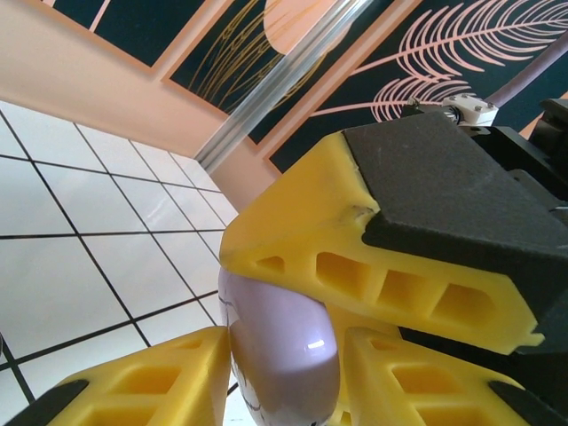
Looking through the gripper camera, what's the vertical distance between the gripper's aim line and the lilac round case at column 280, row 330? I need it in centimeters. Round it. Just the number. Use signs: + is down. -2
